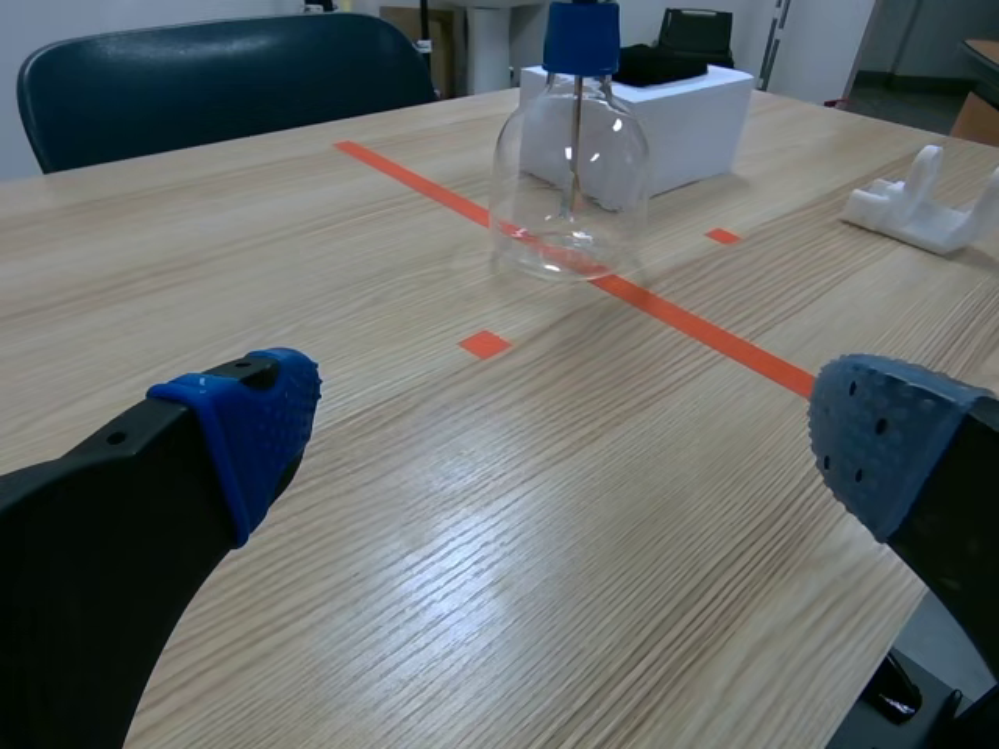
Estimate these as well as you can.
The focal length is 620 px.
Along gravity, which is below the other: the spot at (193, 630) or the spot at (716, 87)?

It's the spot at (193, 630).

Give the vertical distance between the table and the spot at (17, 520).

It's 140 mm up.

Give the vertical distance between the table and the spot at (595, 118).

It's 93 mm up.

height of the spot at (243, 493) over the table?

Its height is 115 mm.

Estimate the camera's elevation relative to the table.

It's 185 mm up.

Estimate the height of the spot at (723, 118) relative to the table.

Its height is 48 mm.

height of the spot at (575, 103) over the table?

It's 100 mm up.

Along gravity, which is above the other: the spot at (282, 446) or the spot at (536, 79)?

It's the spot at (282, 446).

